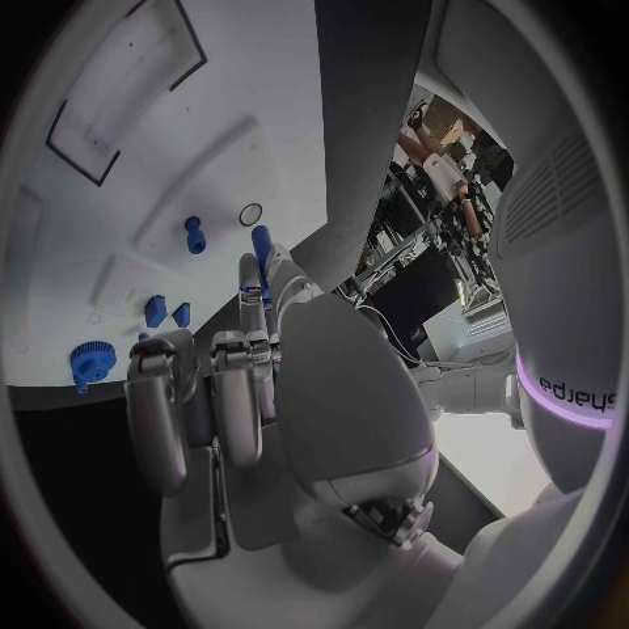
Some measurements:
### How far into the scene is the short stud at <194, 235>, counting from the camera? [m] No need to be exact. Number only.
0.10

### depth check: the point at <326, 202> beyond the slim blue peg at <261, 250>? True or false?
True

### Estimate the true distance between the slim blue peg at <261, 250> and the short stud at <194, 235>. [m] No need to be exact. Number only.
0.05

### From the camera, how far is the point at <290, 140>? [m] No need to be exact. Number only.
0.11

### Which is further off, the point at <193, 264> or the point at <406, 223>?
point at <406, 223>

